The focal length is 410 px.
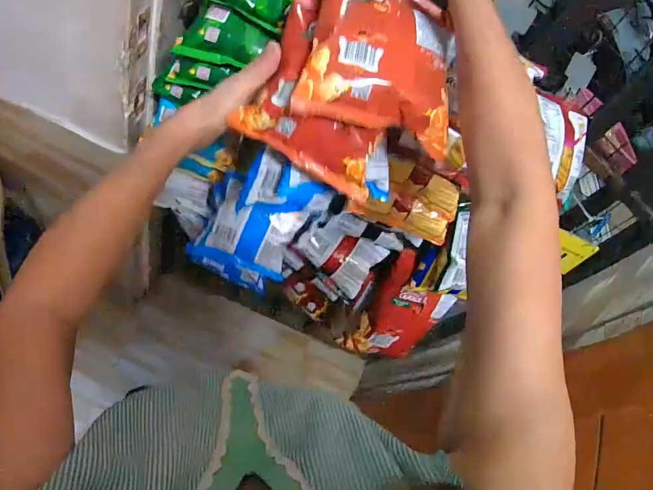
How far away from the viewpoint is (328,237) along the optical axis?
2.135 ft

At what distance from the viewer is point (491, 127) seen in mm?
281

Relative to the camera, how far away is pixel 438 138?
0.332 m

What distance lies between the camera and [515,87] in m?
0.274

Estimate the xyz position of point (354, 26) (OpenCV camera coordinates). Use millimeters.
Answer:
(31, -177, 300)

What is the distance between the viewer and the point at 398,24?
31.3cm

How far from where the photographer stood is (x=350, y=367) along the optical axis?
1499 mm

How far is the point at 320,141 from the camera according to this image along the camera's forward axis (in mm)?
343

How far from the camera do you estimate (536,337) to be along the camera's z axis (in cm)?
23.0

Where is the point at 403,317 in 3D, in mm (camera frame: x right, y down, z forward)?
(140, 129, 717)

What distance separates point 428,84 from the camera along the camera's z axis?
1.038ft
